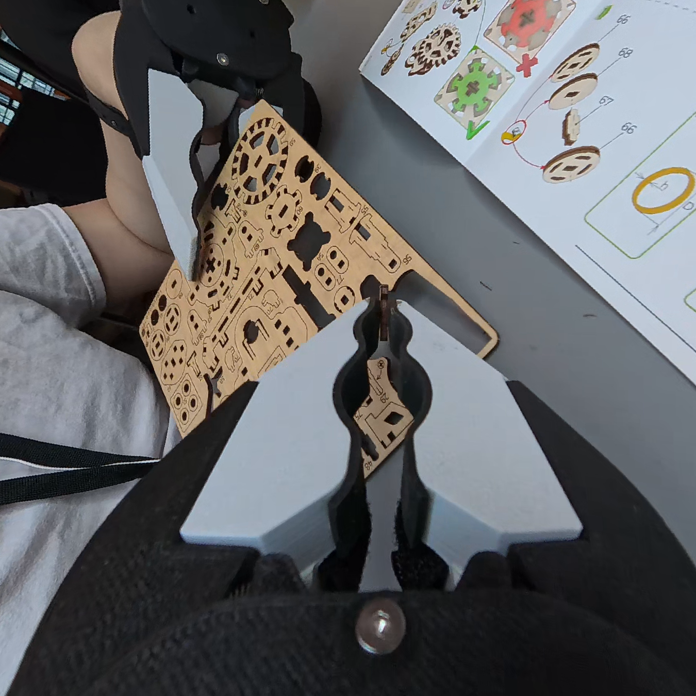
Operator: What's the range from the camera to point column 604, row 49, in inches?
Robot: 5.0 in
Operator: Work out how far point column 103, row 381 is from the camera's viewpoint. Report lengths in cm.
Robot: 36.7 cm
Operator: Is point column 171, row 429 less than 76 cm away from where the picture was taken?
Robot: yes
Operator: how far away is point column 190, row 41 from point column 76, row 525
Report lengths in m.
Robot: 0.291 m
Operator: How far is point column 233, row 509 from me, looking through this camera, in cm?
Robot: 7.1 cm
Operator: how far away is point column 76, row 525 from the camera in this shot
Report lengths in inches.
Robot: 11.3 in
